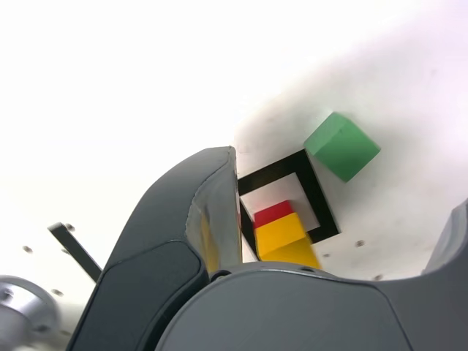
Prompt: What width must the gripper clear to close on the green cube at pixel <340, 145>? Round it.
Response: 5cm

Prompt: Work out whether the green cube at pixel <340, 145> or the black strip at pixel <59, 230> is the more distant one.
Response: The black strip

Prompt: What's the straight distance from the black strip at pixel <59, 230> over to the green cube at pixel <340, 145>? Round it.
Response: 30cm

